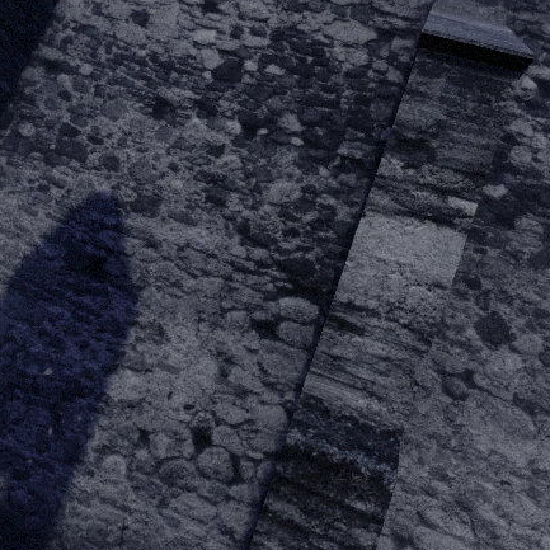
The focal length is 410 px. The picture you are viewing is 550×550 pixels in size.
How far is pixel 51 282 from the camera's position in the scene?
3854 millimetres

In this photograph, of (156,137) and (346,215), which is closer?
(346,215)

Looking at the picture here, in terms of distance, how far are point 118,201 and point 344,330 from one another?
8.48 feet

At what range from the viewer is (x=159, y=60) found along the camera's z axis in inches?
156

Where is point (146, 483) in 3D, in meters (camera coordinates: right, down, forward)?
(-1.05, 1.72, 3.53)

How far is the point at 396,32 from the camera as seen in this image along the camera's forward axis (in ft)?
11.9

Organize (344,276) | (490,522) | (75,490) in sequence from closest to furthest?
(344,276) → (490,522) → (75,490)

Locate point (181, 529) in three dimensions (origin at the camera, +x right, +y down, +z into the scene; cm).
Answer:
(-75, 206, 344)

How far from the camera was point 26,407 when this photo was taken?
12.3ft

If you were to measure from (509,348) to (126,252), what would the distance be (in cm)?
340

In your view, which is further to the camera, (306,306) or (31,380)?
(31,380)

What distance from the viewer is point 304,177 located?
3.61 m

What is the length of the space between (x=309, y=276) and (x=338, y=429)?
1.51 meters

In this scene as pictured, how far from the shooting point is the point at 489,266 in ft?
10.8

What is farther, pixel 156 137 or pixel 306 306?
pixel 156 137

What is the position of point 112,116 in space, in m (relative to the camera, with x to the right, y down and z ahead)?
(-1.55, -1.54, 3.96)

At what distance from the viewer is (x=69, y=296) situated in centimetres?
381

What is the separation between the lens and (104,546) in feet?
11.6

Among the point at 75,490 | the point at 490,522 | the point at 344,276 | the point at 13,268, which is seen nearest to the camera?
the point at 344,276

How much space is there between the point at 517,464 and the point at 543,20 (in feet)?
12.5

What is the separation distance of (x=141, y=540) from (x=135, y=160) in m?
3.28

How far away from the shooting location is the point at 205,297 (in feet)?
11.9

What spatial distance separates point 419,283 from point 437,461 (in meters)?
1.73
